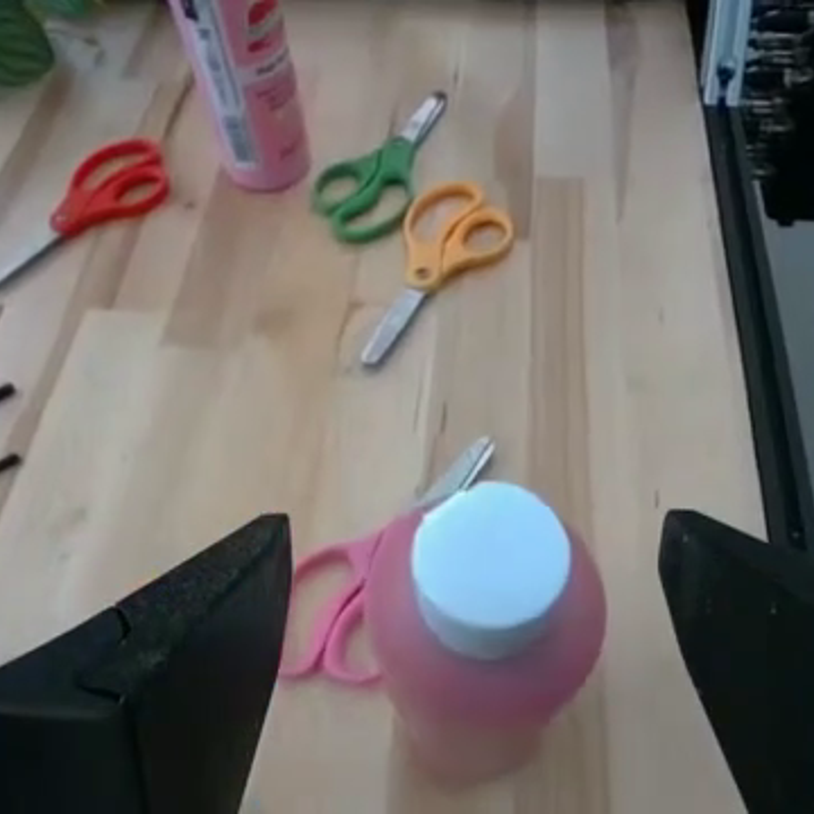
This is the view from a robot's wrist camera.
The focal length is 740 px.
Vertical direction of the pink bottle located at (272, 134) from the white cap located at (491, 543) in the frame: up
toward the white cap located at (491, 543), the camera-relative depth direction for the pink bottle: closer
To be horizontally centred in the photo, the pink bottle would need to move right.
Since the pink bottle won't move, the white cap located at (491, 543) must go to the left in the image to meet it.
